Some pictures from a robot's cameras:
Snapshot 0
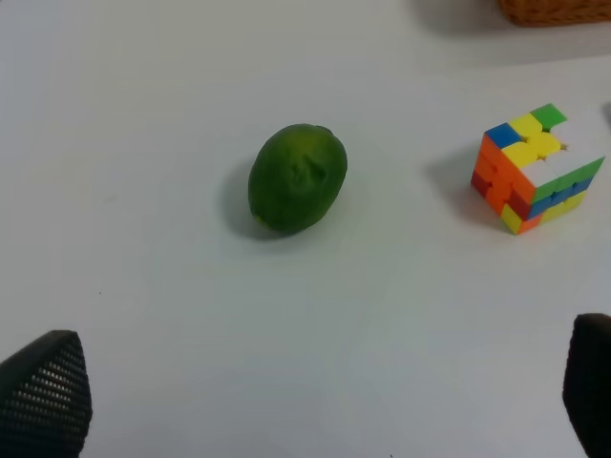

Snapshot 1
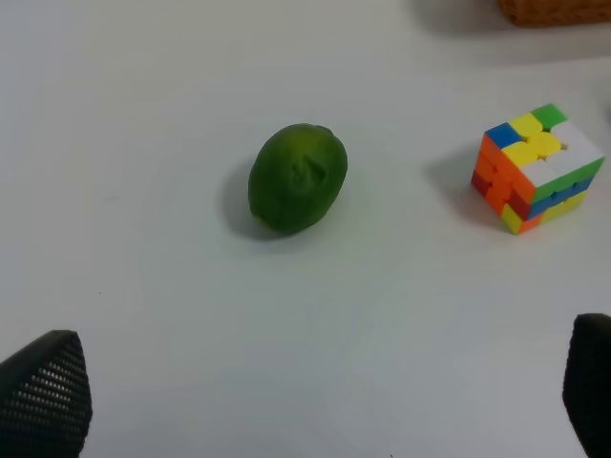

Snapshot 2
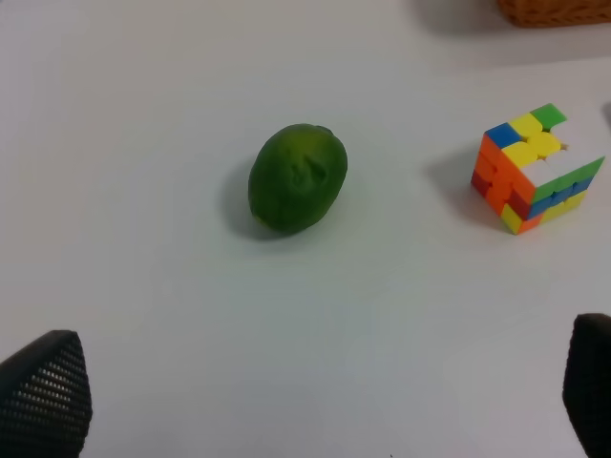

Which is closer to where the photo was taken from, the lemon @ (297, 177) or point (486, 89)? lemon @ (297, 177)
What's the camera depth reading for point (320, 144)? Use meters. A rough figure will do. 0.32
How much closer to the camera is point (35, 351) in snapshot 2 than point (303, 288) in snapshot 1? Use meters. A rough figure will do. 0.25
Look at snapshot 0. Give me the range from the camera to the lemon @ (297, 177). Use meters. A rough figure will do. 0.32
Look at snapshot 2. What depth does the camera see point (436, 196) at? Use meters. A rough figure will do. 0.36
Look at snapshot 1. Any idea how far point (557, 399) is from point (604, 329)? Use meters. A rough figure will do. 0.24
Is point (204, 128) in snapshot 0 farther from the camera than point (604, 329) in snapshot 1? yes
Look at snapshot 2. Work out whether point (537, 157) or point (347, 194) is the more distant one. point (347, 194)
